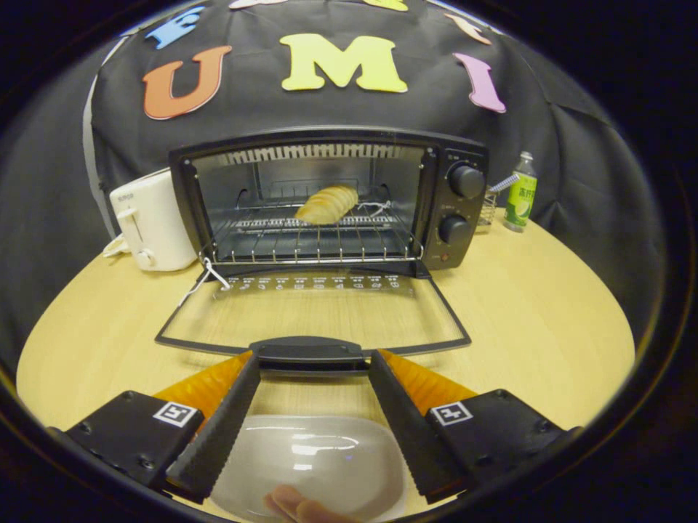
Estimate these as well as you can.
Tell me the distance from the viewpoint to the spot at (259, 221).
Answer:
~13.0 inches
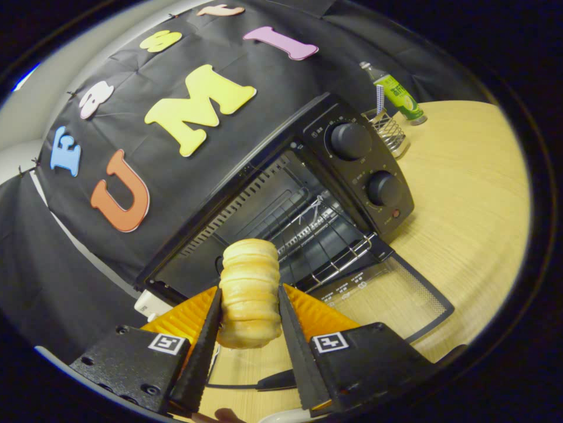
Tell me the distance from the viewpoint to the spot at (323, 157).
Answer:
~6.2 inches
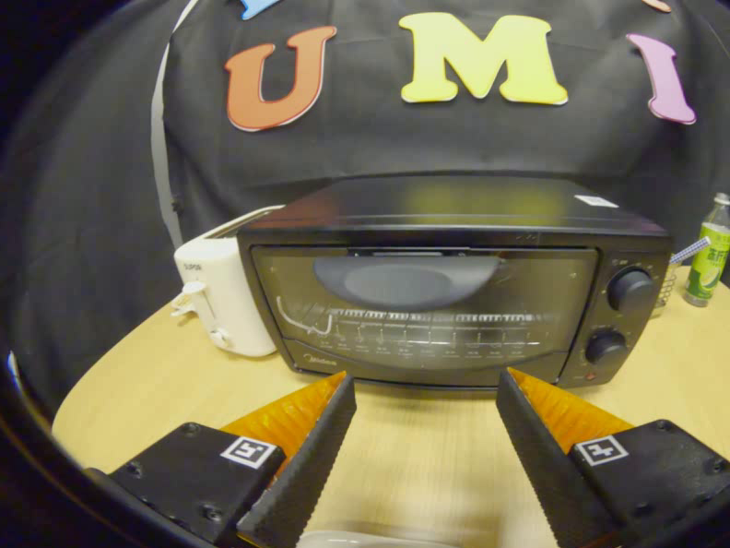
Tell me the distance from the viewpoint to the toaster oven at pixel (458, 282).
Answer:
~6.4 inches
